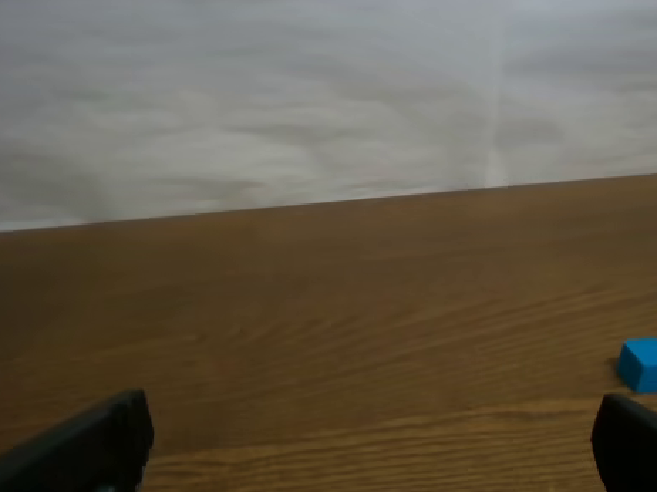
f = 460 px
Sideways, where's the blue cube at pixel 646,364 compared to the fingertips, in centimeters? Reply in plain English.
The lateral move that lines the hand up with the blue cube at pixel 646,364 is 18.0cm to the right.
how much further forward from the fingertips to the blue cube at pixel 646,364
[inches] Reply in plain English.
The approach depth from the fingertips to the blue cube at pixel 646,364 is about 7.4in.
